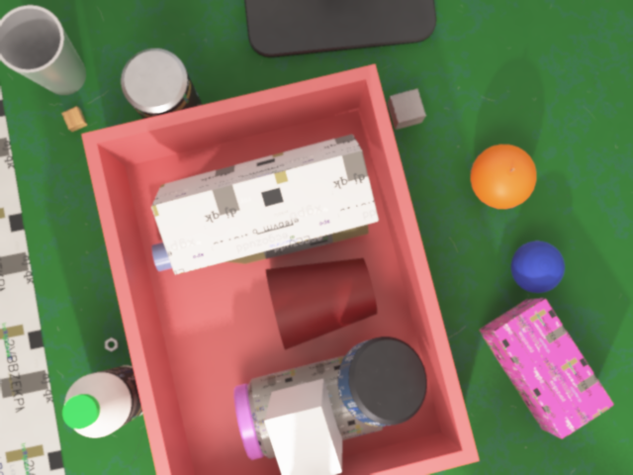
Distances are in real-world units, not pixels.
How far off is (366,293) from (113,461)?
33.9 cm

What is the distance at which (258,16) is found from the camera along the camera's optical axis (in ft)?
2.905

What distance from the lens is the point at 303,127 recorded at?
88.0cm

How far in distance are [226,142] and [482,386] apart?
1.310 feet

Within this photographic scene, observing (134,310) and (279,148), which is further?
(279,148)

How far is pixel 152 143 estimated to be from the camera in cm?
80.9

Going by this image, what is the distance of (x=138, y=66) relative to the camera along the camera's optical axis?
763 mm

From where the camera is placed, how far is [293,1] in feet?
2.913

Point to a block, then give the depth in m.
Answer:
(74, 119), 0.866 m

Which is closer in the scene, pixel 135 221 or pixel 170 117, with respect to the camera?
pixel 170 117

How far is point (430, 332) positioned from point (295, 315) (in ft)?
0.448

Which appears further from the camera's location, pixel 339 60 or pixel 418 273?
pixel 339 60

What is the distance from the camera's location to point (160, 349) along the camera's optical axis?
32.31 inches

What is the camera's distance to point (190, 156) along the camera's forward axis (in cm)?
87.5

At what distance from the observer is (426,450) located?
771 mm

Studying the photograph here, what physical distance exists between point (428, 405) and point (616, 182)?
334 mm

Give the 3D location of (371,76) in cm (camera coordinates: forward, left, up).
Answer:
(76.7, -5.5, 16.1)

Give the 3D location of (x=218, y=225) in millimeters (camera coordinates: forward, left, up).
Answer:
(726, 93, 12)
